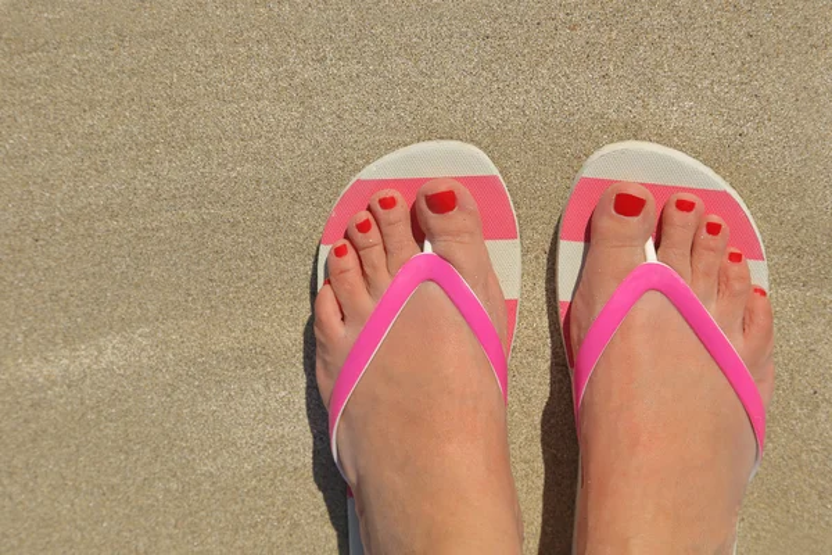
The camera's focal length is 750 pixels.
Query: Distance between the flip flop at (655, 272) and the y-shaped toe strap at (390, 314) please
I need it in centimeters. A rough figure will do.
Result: 12
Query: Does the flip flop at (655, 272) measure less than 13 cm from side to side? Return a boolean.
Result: True
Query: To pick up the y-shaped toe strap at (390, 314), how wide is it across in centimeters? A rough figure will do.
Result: 8
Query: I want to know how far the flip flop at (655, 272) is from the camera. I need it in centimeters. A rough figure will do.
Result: 34
